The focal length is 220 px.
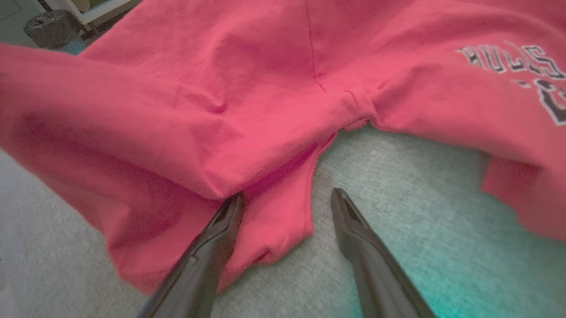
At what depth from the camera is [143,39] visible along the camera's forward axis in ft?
0.438

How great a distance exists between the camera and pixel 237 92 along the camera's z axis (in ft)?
0.448

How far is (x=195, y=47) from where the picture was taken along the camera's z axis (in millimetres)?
138

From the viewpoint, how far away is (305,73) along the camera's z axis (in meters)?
0.142

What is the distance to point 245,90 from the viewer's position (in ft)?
0.451
